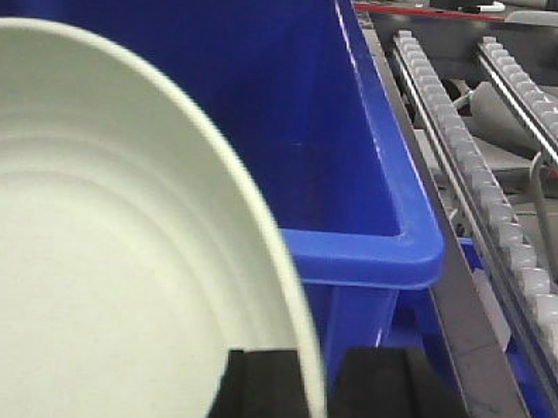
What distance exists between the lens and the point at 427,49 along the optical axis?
4.031 feet

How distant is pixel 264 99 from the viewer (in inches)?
28.17

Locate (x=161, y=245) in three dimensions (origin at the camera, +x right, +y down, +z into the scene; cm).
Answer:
(-3.0, 0.9, 17.8)

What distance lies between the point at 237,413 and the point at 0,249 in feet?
0.393

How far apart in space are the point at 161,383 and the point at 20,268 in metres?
0.052

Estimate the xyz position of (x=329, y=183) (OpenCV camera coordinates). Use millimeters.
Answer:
(40, -20, 554)

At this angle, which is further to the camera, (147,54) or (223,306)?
(147,54)

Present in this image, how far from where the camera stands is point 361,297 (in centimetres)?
28.5

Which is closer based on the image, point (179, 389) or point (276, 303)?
point (276, 303)

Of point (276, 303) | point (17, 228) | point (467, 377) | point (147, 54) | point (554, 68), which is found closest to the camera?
point (276, 303)

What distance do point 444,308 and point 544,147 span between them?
489 mm

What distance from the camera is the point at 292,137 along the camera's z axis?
0.734 m

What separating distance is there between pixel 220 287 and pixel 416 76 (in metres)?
0.909

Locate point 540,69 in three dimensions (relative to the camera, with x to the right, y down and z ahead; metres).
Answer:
(0.476, -0.254, 1.245)

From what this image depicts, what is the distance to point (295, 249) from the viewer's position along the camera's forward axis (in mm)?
266

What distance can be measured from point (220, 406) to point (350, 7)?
54.0 centimetres

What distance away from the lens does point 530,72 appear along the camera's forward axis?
1.247 metres

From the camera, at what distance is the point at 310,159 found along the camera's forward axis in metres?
0.699

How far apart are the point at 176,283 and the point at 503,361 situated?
307 millimetres

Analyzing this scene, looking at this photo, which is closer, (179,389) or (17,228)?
(179,389)

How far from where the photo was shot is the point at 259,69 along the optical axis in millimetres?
700

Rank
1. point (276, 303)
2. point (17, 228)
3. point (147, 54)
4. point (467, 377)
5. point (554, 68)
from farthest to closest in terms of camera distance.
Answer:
point (554, 68), point (147, 54), point (467, 377), point (17, 228), point (276, 303)

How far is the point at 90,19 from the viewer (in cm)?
68.0
